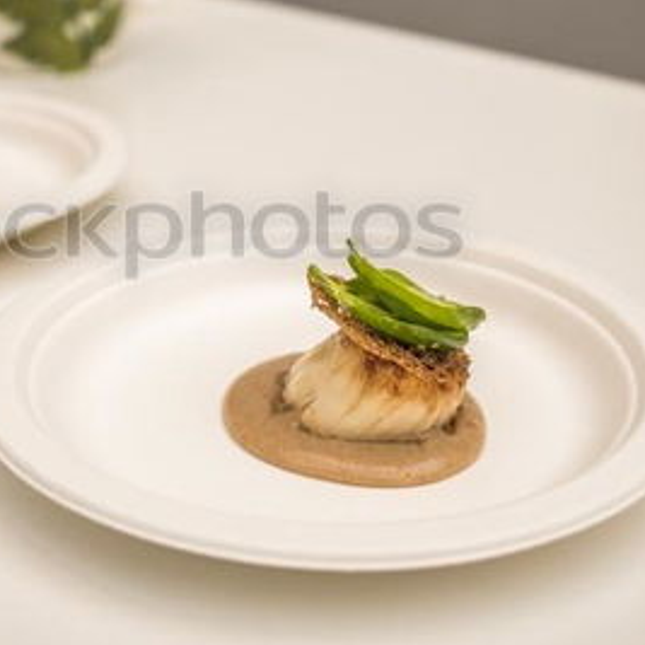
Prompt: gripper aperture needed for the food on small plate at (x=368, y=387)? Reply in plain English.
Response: The food on small plate at (x=368, y=387) measures 6.6 cm across.

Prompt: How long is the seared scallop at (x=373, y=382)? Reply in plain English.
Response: Tip to tip, the seared scallop at (x=373, y=382) measures about 4.2 cm.

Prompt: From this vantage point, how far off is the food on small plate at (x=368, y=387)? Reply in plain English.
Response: The distance between the lens and the food on small plate at (x=368, y=387) is 41.6 cm.

